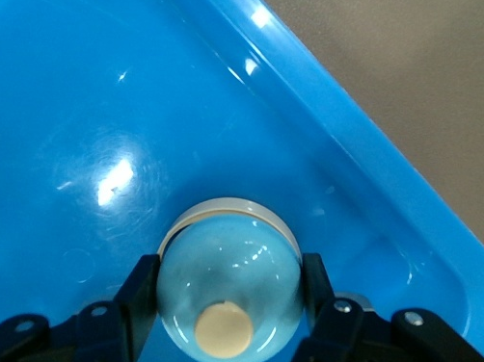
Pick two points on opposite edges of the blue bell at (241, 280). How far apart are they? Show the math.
True span ≈ 5.4 cm
Edge pixels: (157, 280), (301, 280)
Span in pixels = 301 - 157 = 144 px
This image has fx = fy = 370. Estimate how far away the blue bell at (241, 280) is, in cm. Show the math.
Distance from the camera = focal length × true span / span in pixels = 370 × 5.4 / 144 = 13.9 cm
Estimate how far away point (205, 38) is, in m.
0.159
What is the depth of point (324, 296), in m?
0.121
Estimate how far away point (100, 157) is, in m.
0.166
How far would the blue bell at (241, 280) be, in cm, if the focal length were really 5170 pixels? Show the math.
Distance from the camera = focal length × true span / span in pixels = 5170 × 5.4 / 144 = 193.9 cm
